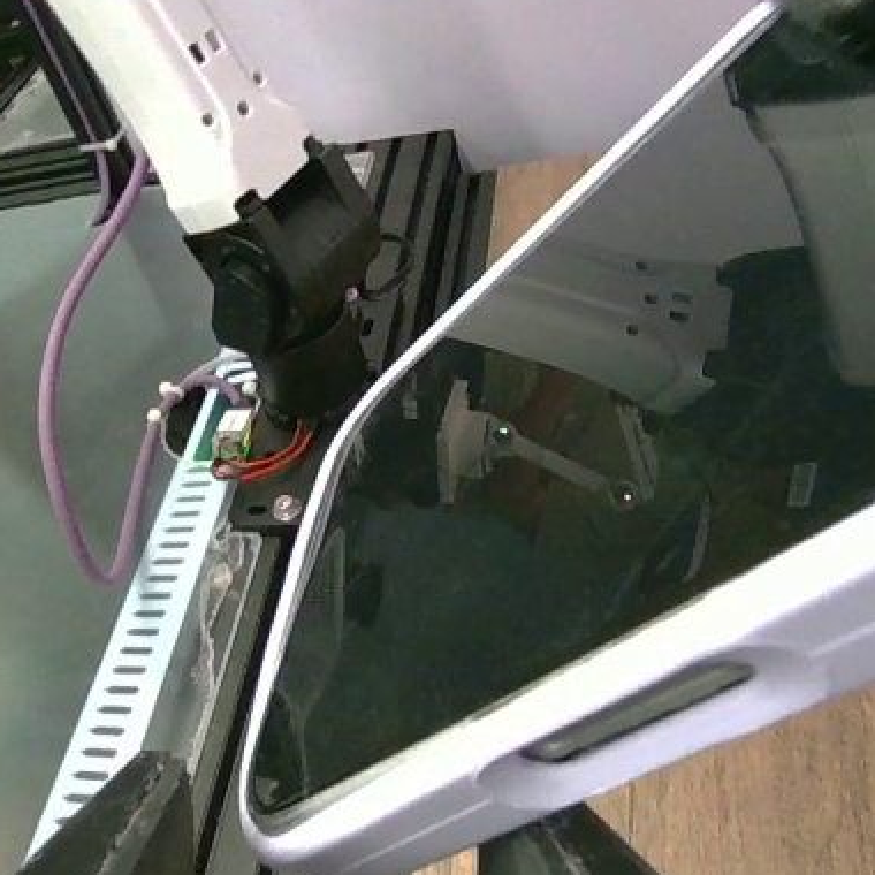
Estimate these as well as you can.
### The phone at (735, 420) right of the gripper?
yes

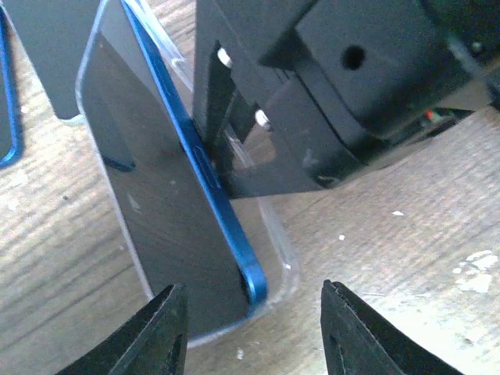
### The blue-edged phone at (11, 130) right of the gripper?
no

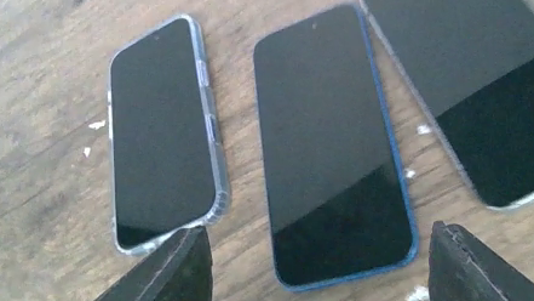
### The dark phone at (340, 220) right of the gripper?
yes

